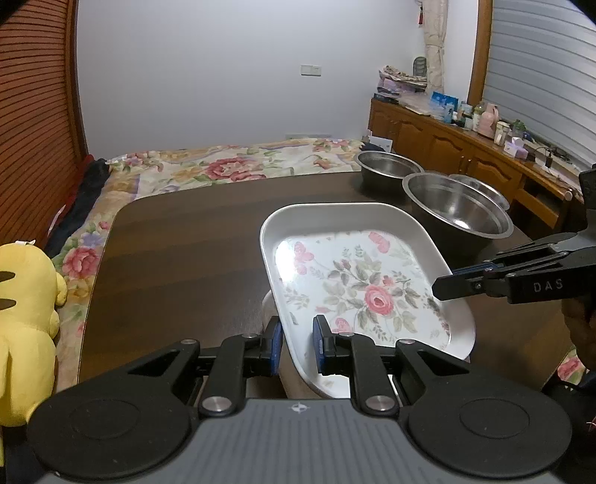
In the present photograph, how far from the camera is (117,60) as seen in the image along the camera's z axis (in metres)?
1.25

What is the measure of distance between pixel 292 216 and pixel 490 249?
1.074ft

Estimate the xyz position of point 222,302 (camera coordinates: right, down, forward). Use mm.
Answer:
(-73, 41, 247)

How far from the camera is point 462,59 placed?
1437mm

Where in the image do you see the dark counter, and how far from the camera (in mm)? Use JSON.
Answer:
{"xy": [186, 238], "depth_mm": 319}

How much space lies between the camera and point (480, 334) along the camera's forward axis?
0.23 m

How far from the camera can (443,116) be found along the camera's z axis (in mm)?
1533

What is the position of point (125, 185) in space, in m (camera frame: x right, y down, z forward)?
(-0.713, -0.296, 0.938)

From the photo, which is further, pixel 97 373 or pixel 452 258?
pixel 452 258

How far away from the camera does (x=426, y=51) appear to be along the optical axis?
5.264 ft

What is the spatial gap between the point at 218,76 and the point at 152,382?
2.15 m

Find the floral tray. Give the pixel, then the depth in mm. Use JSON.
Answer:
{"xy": [358, 283], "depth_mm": 205}

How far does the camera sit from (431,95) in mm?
1725

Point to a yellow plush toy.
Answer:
(26, 328)

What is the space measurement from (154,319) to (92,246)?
0.60 m

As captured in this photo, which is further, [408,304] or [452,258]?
[452,258]

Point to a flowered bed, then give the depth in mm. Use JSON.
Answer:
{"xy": [231, 164], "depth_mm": 1189}

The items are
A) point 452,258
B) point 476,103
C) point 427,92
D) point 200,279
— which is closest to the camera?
point 200,279

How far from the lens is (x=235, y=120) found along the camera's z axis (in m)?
1.91

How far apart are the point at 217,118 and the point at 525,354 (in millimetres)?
2186

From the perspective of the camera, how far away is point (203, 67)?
1546mm
